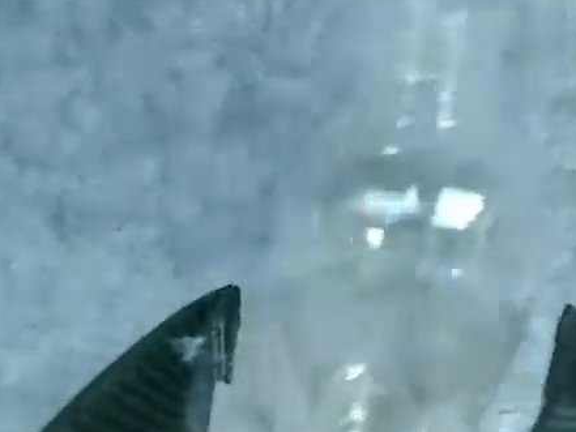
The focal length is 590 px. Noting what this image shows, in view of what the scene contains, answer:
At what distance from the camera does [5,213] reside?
12.2 cm

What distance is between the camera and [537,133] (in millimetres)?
107

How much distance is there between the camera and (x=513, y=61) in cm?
10.1

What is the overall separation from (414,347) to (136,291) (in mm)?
62

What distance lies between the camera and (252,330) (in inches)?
5.21

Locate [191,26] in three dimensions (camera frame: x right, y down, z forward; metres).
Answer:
(-0.017, -0.033, 0.102)

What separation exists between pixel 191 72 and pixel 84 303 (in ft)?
0.193

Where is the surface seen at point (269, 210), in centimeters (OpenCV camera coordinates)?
(-0.4, -0.1, 11.8)

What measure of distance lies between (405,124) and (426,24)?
18 mm

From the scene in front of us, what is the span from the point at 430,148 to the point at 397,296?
0.034 m

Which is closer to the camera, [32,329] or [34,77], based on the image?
[34,77]

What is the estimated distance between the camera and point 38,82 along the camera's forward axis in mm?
109

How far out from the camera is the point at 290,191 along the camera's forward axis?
11.6 centimetres

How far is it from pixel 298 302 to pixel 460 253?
0.036m

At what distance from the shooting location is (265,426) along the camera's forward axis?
0.145 metres

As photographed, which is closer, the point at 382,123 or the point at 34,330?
the point at 382,123

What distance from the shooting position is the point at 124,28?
10.3cm

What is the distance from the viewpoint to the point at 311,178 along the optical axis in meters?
0.114

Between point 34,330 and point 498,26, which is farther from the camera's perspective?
point 34,330

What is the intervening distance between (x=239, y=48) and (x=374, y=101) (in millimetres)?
26

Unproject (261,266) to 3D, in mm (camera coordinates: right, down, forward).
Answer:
(-5, 11, 124)
